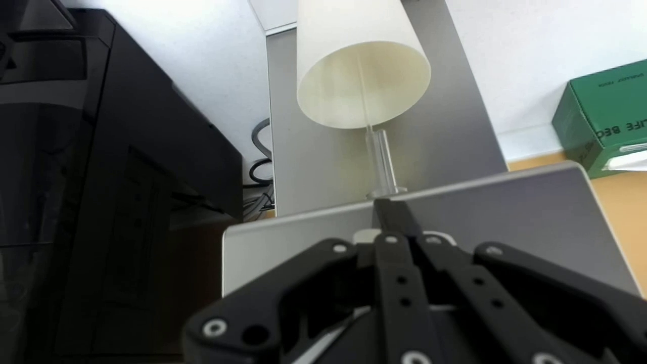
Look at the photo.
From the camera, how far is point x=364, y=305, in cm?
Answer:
Looks like 12.7 centimeters.
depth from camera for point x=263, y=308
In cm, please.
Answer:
Maybe 9.2 centimeters.
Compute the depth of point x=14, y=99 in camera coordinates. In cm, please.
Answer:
Somewhere near 31.4 centimeters.
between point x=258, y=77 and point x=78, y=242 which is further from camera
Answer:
Farther: point x=258, y=77
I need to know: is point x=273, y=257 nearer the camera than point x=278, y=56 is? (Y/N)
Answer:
Y
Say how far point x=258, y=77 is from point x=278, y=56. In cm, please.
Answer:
Looks like 10.6 centimeters.
